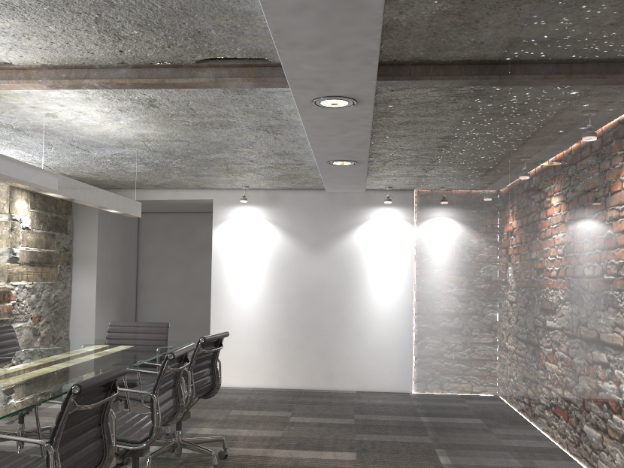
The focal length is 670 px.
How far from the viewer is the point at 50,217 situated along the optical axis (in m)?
6.83

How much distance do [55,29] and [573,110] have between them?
192cm

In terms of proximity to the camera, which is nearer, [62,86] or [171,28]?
[171,28]

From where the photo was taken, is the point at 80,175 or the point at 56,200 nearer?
the point at 80,175

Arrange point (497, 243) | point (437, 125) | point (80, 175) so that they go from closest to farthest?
1. point (497, 243)
2. point (437, 125)
3. point (80, 175)

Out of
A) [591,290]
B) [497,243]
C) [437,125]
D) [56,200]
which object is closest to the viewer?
[591,290]

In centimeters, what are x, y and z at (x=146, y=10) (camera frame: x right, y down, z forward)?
(-59, -80, 240)

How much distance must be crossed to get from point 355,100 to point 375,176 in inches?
126

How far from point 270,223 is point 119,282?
2.17m

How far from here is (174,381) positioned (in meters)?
3.52

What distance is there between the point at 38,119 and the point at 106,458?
2.35 m

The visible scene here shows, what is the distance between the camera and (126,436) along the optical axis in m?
3.12

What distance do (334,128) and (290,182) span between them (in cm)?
314

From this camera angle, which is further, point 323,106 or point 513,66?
point 323,106

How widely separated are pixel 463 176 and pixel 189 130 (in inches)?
70.2

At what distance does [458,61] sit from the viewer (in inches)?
115

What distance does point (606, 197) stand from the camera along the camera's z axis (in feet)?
5.37

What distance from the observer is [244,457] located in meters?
4.36

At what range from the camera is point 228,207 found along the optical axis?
23.8ft

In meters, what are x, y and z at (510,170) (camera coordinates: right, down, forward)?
(0.78, -0.25, 2.66)

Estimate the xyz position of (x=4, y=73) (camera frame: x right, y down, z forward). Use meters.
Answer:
(-1.43, -0.75, 3.08)

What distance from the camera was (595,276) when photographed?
170cm

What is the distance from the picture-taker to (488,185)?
10.2 ft
